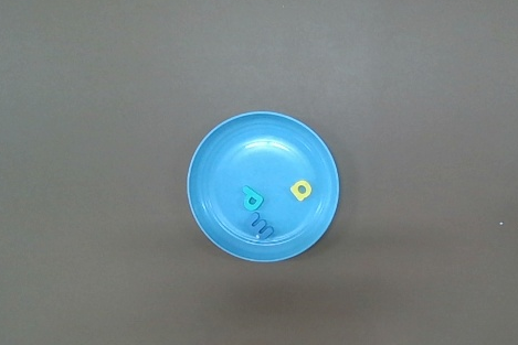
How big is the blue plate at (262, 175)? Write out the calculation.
Actual span ≈ 19.5 cm
Edge pixels: (188, 187), (338, 187)
Apparent span = 338 - 188 = 150 px
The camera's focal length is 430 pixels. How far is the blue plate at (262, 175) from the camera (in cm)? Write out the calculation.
Distance = focal length · actual span / apparent span = 430 · 19.5 / 150 = 55.9 cm
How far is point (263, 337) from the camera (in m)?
0.617
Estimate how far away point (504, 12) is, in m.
0.547
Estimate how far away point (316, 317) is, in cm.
61.4
